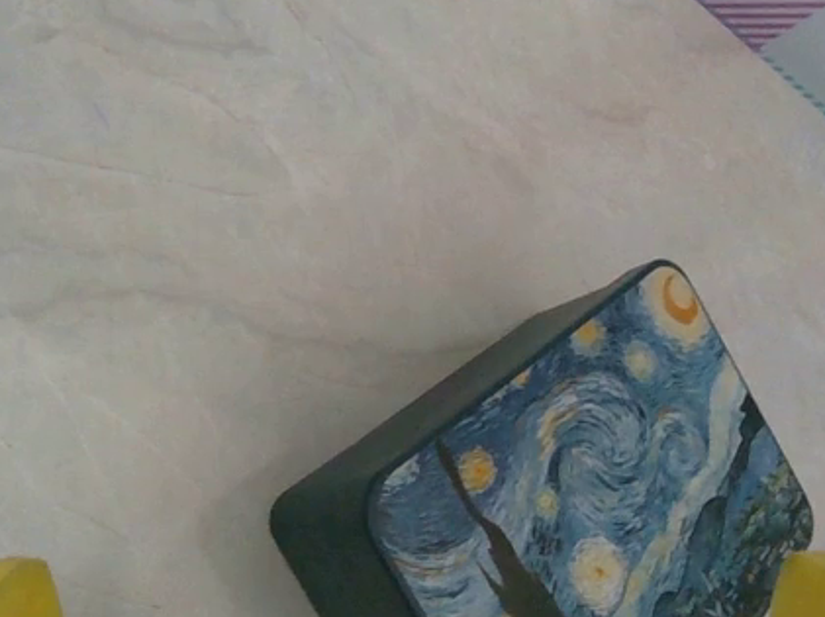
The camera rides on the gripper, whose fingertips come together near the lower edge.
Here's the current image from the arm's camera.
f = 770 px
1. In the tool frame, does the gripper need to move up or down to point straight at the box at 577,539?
down
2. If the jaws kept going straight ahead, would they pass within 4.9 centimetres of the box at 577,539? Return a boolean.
false
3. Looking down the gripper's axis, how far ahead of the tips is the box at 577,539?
11.5 centimetres
